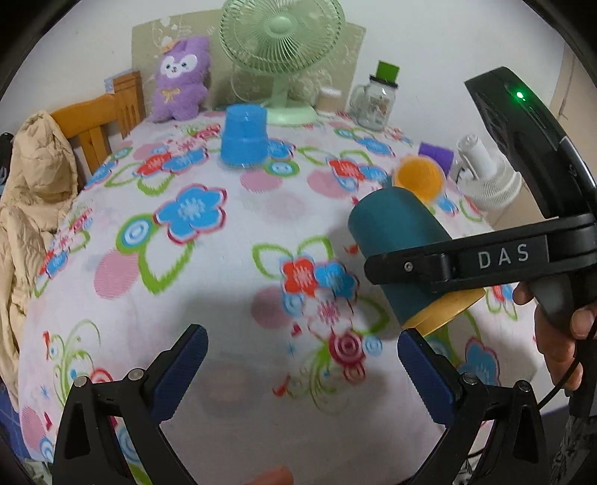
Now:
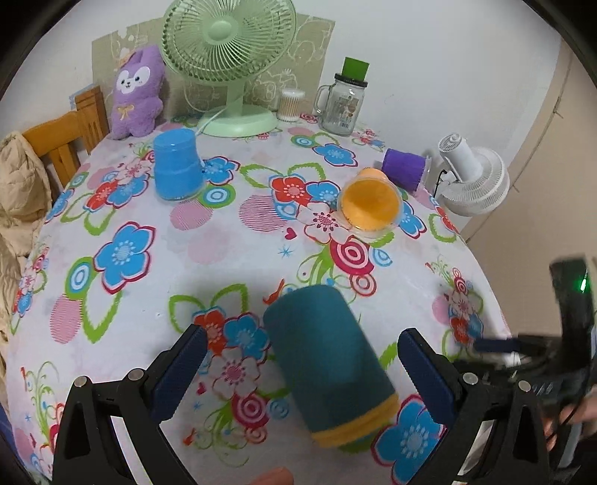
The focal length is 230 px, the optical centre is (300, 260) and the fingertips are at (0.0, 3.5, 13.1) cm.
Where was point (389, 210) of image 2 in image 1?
[431, 190]
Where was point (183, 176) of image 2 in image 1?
[253, 146]
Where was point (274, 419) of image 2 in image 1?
[370, 356]
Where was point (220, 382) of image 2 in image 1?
[315, 322]
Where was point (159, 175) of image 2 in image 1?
[229, 142]
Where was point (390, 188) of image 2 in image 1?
[436, 168]
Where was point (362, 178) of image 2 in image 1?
[411, 160]
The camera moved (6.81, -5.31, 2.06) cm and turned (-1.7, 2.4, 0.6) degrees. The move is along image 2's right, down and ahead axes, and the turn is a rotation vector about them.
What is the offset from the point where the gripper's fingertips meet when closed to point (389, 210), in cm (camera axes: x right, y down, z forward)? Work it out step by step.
Same point in image 1: (431, 190)
Lens distortion: too large to triangulate
Depth by eye ≈ 25.6 cm
Right of the camera ≈ 10.6 cm
Down from the camera ≈ -5.9 cm
Offset = (right, down, depth) − fingertips = (10.6, -5.9, 25.6) − (0.0, 3.5, 13.1) = (10.6, -9.4, 12.5) cm
Would the fingertips close on that exact spot? no
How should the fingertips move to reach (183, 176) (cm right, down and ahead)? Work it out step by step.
Same point in image 1: (253, 146)
Lens distortion: too large to triangulate
Depth by eye ≈ 23.1 cm
Right of the camera ≈ -13.8 cm
Down from the camera ≈ -9.9 cm
Offset = (right, down, depth) − fingertips = (-13.8, -9.9, 23.1) − (0.0, 3.5, 13.1) = (-13.8, -13.4, 10.0) cm
Would the fingertips close on that exact spot? no
